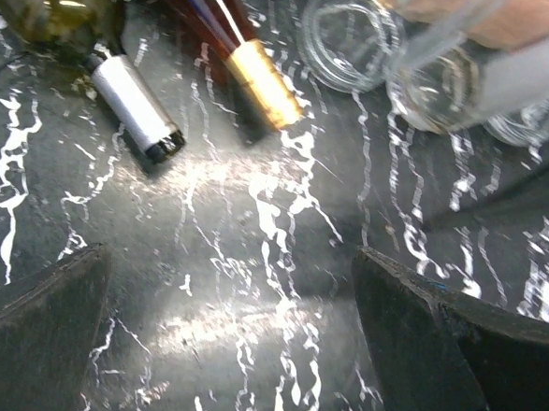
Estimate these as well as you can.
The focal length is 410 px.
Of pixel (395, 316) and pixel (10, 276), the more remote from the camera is pixel (10, 276).
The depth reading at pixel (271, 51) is 344 mm.
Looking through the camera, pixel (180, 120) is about 315 mm away.
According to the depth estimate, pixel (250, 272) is 326 mm from the camera.
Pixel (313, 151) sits 350 mm from the camera.
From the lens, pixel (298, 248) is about 340 mm away.
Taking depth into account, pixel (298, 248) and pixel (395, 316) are 226 mm apart.
